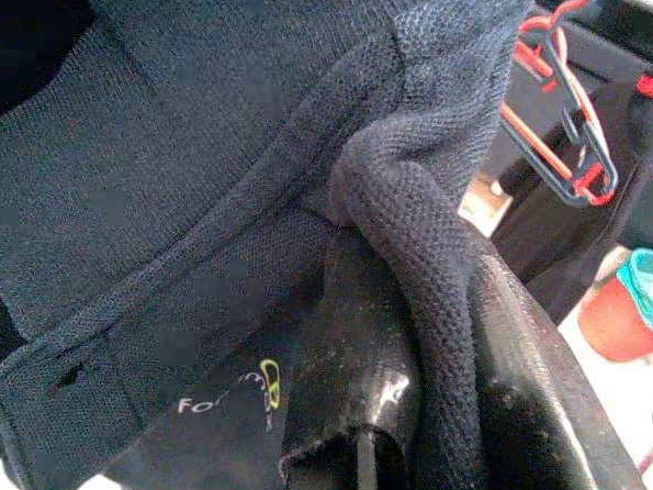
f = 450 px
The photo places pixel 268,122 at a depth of 3 inches.
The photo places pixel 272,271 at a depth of 4 inches.
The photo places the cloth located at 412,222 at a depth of 2 inches.
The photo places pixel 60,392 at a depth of 5 inches.
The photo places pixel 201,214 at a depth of 4 inches.
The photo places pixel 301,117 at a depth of 3 inches.
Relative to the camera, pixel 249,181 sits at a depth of 3 inches.
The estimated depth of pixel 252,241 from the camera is 4 inches.
